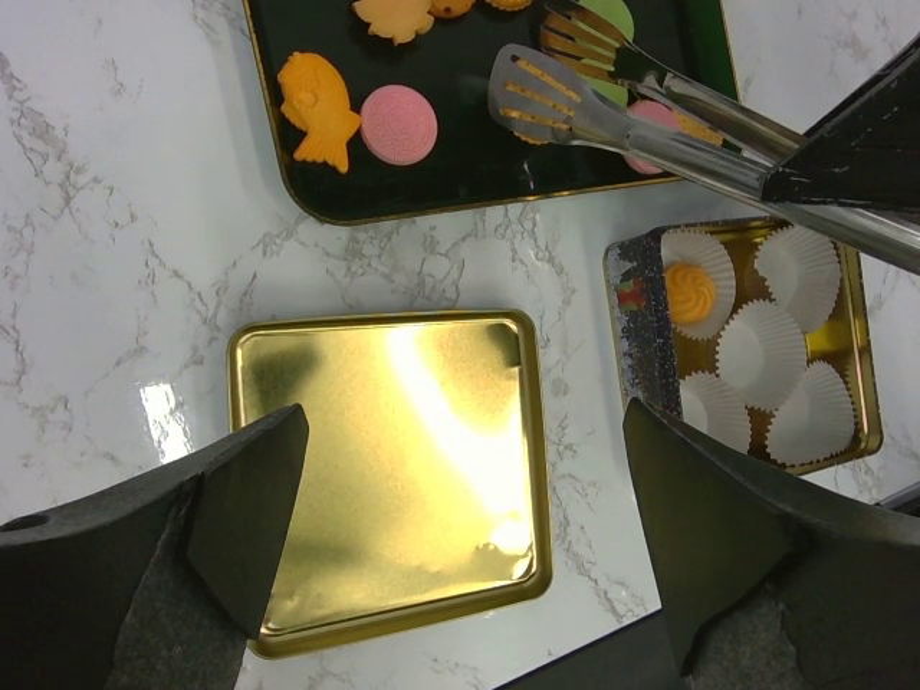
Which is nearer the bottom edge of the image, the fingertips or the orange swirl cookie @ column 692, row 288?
The fingertips are nearer the bottom of the image than the orange swirl cookie @ column 692, row 288.

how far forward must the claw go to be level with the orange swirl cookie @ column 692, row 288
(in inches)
Along where the gripper points, the separation between its tips and the orange swirl cookie @ column 692, row 288 is 7.2 in.

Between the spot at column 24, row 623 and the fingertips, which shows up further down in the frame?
The spot at column 24, row 623 is further down in the frame.

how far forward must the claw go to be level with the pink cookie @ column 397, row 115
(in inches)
Along where the gripper points, the separation between its tips and the pink cookie @ column 397, row 115 is 8.8 in.

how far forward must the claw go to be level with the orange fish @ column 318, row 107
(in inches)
Along where the gripper points, the separation between its tips and the orange fish @ column 318, row 107 is 8.1 in.

